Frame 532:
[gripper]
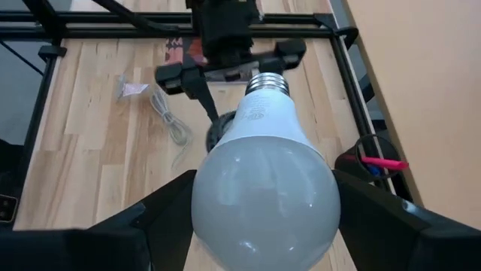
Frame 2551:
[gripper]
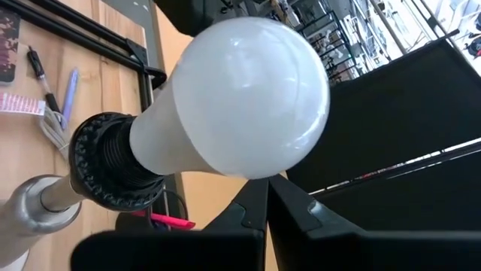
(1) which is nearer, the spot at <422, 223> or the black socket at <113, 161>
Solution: black socket at <113, 161>
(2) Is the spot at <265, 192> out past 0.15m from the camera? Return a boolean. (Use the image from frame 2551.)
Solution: False
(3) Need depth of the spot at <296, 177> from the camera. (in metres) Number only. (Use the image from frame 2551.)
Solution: 1.228
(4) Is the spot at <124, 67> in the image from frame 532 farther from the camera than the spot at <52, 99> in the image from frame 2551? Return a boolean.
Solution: True
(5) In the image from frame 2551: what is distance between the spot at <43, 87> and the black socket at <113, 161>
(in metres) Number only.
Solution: 0.424
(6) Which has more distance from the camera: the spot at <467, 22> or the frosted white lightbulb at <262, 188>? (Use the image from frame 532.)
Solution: spot at <467, 22>
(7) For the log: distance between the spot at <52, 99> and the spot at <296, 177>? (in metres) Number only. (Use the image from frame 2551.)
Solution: 1.049
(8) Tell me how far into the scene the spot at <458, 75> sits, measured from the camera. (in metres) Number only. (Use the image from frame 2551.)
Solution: 0.999
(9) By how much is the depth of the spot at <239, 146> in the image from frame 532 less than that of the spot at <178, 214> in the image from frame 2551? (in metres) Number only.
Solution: 0.454
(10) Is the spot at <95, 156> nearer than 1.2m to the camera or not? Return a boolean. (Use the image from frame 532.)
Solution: True
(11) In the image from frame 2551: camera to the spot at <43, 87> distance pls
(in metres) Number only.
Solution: 0.427
